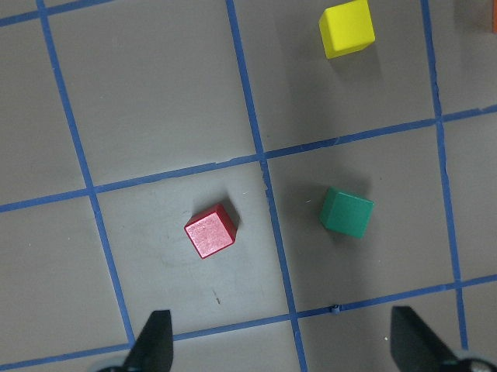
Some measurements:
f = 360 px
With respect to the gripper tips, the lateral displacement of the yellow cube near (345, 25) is 9.6cm to the right.
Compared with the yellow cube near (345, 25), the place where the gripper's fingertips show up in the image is lower.
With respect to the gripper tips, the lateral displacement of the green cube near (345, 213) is 10.4cm to the right.
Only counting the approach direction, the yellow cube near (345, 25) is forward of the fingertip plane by 28.2cm.
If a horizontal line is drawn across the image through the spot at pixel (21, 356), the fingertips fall above it.
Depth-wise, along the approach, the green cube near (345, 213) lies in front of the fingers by 28.9cm.
